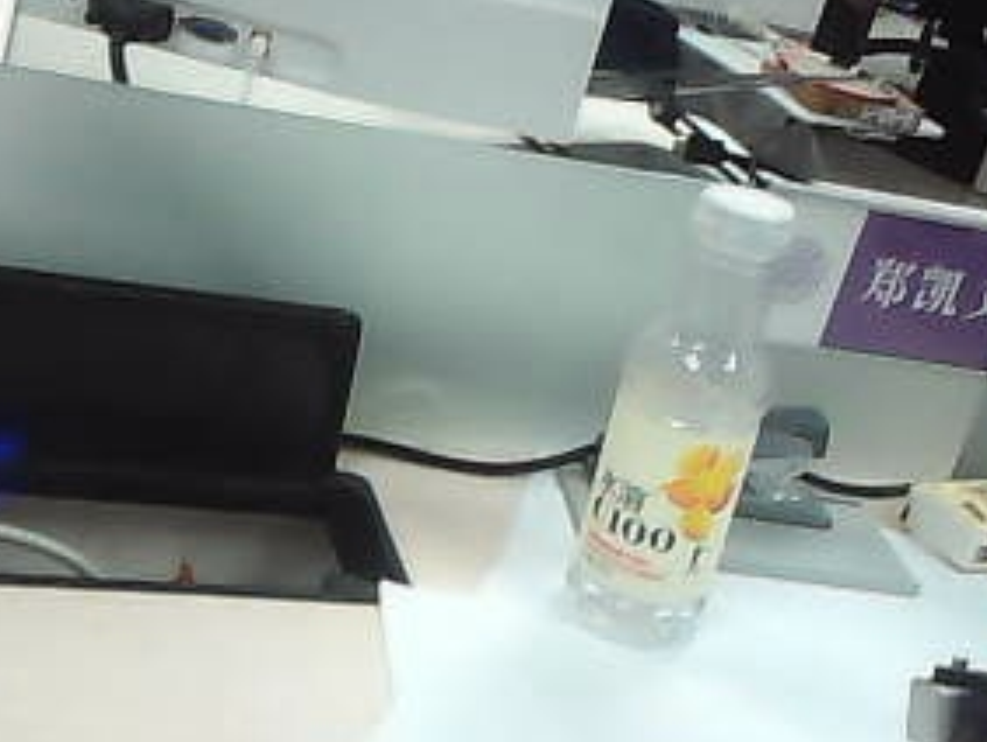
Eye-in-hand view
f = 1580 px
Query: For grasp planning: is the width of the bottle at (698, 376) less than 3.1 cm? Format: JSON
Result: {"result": false}
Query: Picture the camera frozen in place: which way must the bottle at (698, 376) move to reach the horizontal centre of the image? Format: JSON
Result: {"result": "left"}
